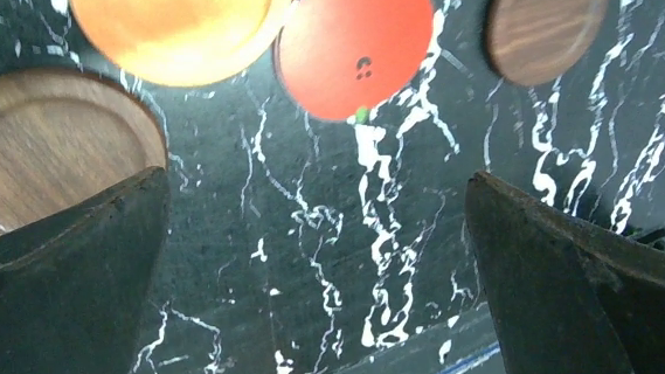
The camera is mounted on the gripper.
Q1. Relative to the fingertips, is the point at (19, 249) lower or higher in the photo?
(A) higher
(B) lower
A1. (B)

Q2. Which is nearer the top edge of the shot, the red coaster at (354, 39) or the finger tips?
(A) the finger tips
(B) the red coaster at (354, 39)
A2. (B)

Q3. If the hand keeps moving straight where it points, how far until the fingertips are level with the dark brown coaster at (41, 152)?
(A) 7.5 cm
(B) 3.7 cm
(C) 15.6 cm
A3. (B)

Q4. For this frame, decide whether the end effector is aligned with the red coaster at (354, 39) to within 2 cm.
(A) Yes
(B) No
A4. (B)

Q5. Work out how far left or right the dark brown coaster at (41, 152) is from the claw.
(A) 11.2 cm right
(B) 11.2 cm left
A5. (B)

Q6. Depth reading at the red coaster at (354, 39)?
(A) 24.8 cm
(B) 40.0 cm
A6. (A)

